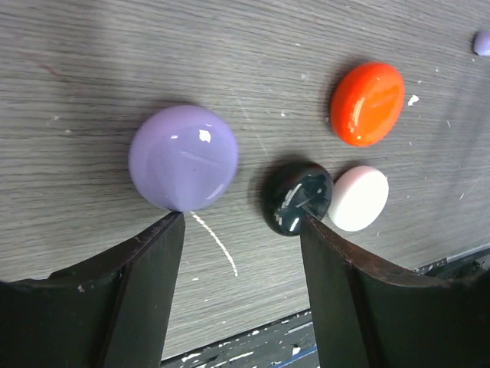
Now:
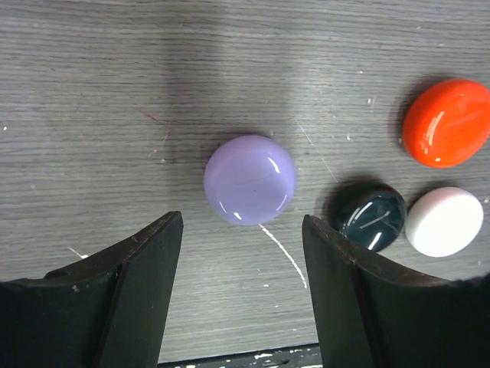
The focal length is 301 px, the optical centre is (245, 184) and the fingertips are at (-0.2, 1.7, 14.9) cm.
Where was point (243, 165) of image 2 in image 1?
[181, 141]
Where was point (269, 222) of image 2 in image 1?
[201, 208]
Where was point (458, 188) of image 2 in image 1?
[370, 166]
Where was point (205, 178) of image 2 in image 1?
[131, 156]
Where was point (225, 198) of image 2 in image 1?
[159, 181]
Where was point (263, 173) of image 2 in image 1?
[205, 152]
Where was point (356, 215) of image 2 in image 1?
[290, 195]
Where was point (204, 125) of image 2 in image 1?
[126, 87]
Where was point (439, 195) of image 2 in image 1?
[356, 174]
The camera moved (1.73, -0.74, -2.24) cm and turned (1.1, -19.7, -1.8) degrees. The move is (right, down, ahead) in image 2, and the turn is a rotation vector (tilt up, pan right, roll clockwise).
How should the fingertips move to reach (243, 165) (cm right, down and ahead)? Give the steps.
In image 1: (181, 141)
Lens distortion: small
Without the rotation = (181, 141) rotated by (-1.1, 19.7, 1.8) degrees = (287, 147)
Disparity in x = 287 - 243 = 44 px
Pixels from centre = 287 - 245 = 42 px
Depth = (focal length * move right - pixels from centre * move ahead) / disparity = (301 * 1.73 - 42 * (-2.24)) / 44 = (520.73 - (-94.08)) / 44 = 614.81 / 44 = 14.0 cm
Right of the camera = (x - centre x) * depth / focal length = (243 - 245) * 14.0 / 301 = -0.1 cm
Down from the camera = (y - centre y) * depth / focal length = (165 - 184) * 14.0 / 301 = -0.9 cm
From the fingertips = (right, down, depth) - fingertips = (-0.1, -0.9, 14.0) - (-0.2, 1.7, 14.9) = (0.1, -2.6, -0.9) cm
Between the fingers? no
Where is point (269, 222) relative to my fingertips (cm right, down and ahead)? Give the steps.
In image 1: (201, 208)
Lens distortion: small
Without the rotation = (201, 208) rotated by (-1.1, 19.7, 1.8) degrees = (305, 214)
Disparity in x = 305 - 269 = 36 px
Pixels from centre = 305 - 245 = 60 px
Depth = (focal length * move right - pixels from centre * move ahead) / disparity = (301 * 1.73 - 60 * (-2.24)) / 36 = (520.73 - (-134.4)) / 36 = 655.13 / 36 = 18.2 cm
Right of the camera = (x - centre x) * depth / focal length = (269 - 245) * 18.2 / 301 = 1.5 cm
Down from the camera = (y - centre y) * depth / focal length = (222 - 184) * 18.2 / 301 = 2.3 cm
From the fingertips = (right, down, depth) - fingertips = (1.5, 2.3, 18.2) - (-0.2, 1.7, 14.9) = (1.7, 0.6, 3.3) cm
Between the fingers? no
